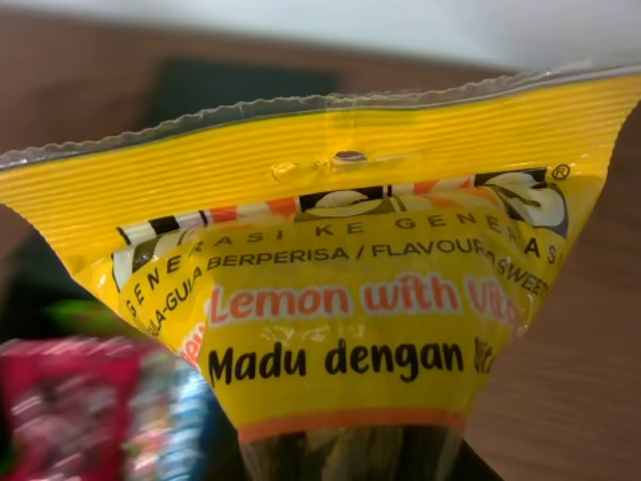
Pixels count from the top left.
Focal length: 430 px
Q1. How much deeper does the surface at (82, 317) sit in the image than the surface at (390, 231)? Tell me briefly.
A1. Approximately 27.5 cm.

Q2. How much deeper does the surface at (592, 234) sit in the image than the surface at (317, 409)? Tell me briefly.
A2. Approximately 26.0 cm.

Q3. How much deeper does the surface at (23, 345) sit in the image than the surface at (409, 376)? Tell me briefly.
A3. Approximately 27.7 cm.

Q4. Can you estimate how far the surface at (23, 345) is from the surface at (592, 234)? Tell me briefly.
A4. About 44.4 cm apart.

